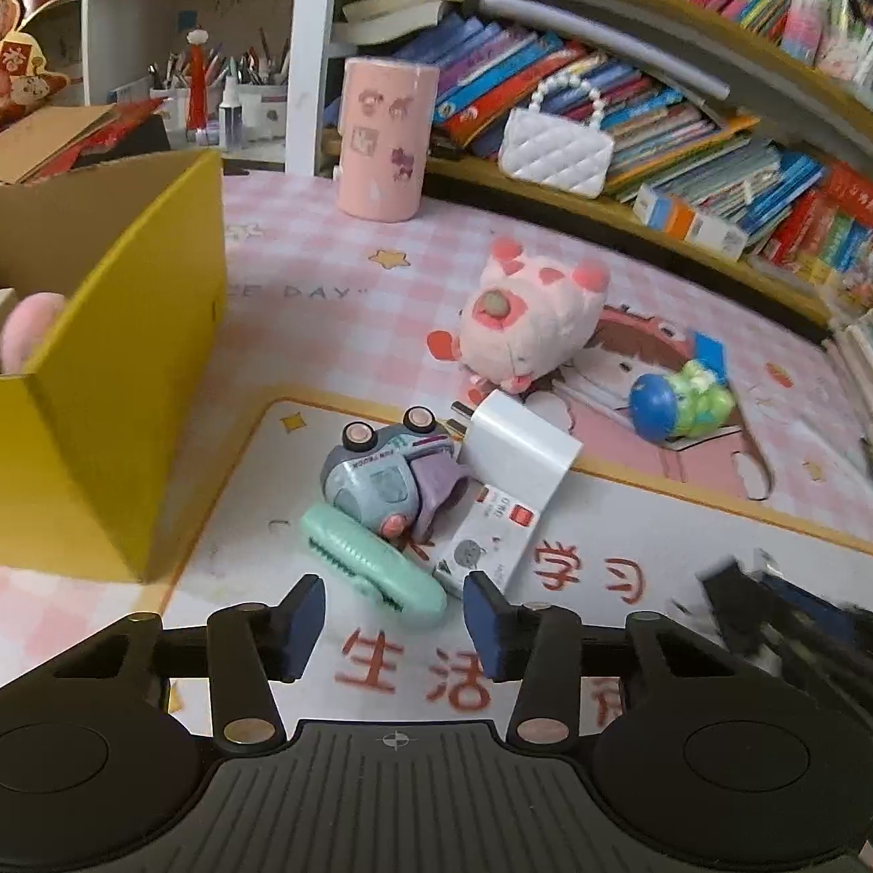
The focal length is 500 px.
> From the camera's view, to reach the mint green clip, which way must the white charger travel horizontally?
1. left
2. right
1. left
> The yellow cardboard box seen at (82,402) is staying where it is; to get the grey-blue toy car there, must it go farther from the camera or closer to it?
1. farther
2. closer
2. closer
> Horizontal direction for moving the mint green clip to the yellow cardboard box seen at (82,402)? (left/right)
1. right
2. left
2. left
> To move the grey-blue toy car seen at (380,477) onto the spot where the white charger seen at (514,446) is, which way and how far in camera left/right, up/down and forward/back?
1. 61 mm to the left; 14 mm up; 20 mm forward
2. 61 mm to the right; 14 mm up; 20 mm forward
2. 61 mm to the right; 14 mm up; 20 mm forward
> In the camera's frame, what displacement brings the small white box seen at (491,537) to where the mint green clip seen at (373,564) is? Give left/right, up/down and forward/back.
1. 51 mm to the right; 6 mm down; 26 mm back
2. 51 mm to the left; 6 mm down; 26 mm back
2. 51 mm to the left; 6 mm down; 26 mm back
